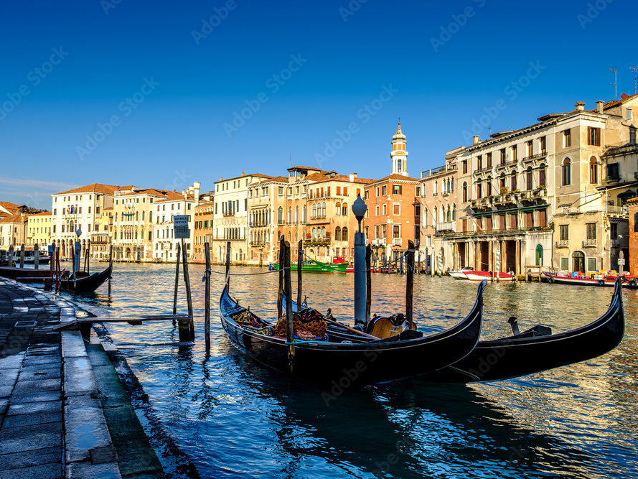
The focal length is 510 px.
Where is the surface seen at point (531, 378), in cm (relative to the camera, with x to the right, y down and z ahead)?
(300, 196, 731)

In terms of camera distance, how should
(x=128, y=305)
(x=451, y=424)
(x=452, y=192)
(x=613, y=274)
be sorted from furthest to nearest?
1. (x=452, y=192)
2. (x=613, y=274)
3. (x=128, y=305)
4. (x=451, y=424)

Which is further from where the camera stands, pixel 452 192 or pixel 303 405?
pixel 452 192

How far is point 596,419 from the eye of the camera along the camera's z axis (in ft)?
18.2

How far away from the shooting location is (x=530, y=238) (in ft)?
103

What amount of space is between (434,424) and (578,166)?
2720 cm

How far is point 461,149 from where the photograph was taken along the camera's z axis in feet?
127

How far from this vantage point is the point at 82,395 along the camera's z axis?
157 inches

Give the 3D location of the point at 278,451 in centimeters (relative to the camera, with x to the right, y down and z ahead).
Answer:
(-36, 189, 456)

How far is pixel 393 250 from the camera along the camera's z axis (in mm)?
43137

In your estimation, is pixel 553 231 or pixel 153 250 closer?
pixel 553 231

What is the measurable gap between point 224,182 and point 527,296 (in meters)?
47.0

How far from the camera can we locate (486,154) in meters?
35.4

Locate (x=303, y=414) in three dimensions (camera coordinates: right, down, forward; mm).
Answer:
(-166, 1906, 5576)

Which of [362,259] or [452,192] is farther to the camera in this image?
[452,192]

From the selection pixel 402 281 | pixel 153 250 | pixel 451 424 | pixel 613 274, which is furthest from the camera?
pixel 153 250

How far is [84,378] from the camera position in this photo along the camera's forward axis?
4.50 meters

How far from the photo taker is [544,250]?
30399 millimetres

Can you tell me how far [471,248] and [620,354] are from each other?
28159 mm

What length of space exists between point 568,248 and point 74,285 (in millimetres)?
25132

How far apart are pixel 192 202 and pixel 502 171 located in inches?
1754

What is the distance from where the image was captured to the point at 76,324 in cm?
753

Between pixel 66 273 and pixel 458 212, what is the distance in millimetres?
26561
